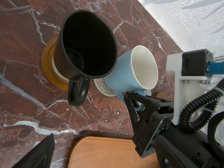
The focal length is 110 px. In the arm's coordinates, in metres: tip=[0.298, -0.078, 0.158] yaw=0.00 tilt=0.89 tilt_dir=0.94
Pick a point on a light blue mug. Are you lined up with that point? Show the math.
Light blue mug: pixel (125, 72)
Where the gripper would land if lowered vertically: (57, 122)
Error right in the picture ≈ 0.088 m
Error up in the picture ≈ 0.083 m
Picture right, in the arm's axes = (cos(yaw), sin(yaw)) = (cos(0.00), sin(0.00)) = (1.000, 0.000)
Picture up, in the arm's axes = (-sin(yaw), cos(yaw)) = (0.000, 1.000)
Move = error right · picture right + error up · picture up = 0.088 · (1.000, 0.000) + 0.083 · (0.000, 1.000) = (0.088, 0.083) m
Goal = tip + move = (0.298, -0.078) + (0.088, 0.083) = (0.386, 0.005) m
Length of the move = √(0.088² + 0.083²) = 0.121 m
Lined up (within 0.02 m)? 0.121 ≥ 0.02, so no
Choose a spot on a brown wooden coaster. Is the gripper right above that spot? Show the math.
Brown wooden coaster: pixel (47, 62)
Where the gripper would land if lowered vertically: (57, 122)
Error right in the picture ≈ -0.028 m
Error up in the picture ≈ 0.103 m
Picture right, in the arm's axes = (cos(yaw), sin(yaw)) = (cos(0.00), sin(0.00)) = (1.000, 0.000)
Picture up, in the arm's axes = (-sin(yaw), cos(yaw)) = (0.000, 1.000)
Move = error right · picture right + error up · picture up = -0.028 · (1.000, 0.000) + 0.103 · (0.000, 1.000) = (-0.028, 0.103) m
Goal = tip + move = (0.298, -0.078) + (-0.028, 0.103) = (0.270, 0.025) m
Length of the move = √((-0.028)² + 0.103²) = 0.107 m
Lined up (within 0.02 m)? 0.107 ≥ 0.02, so no
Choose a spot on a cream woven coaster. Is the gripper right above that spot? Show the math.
Cream woven coaster: pixel (100, 88)
Where the gripper would land if lowered vertically: (57, 122)
Error right in the picture ≈ 0.093 m
Error up in the picture ≈ 0.066 m
Picture right, in the arm's axes = (cos(yaw), sin(yaw)) = (cos(0.00), sin(0.00)) = (1.000, 0.000)
Picture up, in the arm's axes = (-sin(yaw), cos(yaw)) = (0.000, 1.000)
Move = error right · picture right + error up · picture up = 0.093 · (1.000, 0.000) + 0.066 · (0.000, 1.000) = (0.093, 0.066) m
Goal = tip + move = (0.298, -0.078) + (0.093, 0.066) = (0.391, -0.012) m
Length of the move = √(0.093² + 0.066²) = 0.114 m
Lined up (within 0.02 m)? 0.114 ≥ 0.02, so no
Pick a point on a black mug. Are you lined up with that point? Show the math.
Black mug: pixel (88, 49)
Where the gripper would land if lowered vertically: (57, 122)
Error right in the picture ≈ 0.036 m
Error up in the picture ≈ 0.130 m
Picture right, in the arm's axes = (cos(yaw), sin(yaw)) = (cos(0.00), sin(0.00)) = (1.000, 0.000)
Picture up, in the arm's axes = (-sin(yaw), cos(yaw)) = (0.000, 1.000)
Move = error right · picture right + error up · picture up = 0.036 · (1.000, 0.000) + 0.130 · (0.000, 1.000) = (0.036, 0.130) m
Goal = tip + move = (0.298, -0.078) + (0.036, 0.130) = (0.334, 0.052) m
Length of the move = √(0.036² + 0.130²) = 0.135 m
Lined up (within 0.02 m)? 0.135 ≥ 0.02, so no
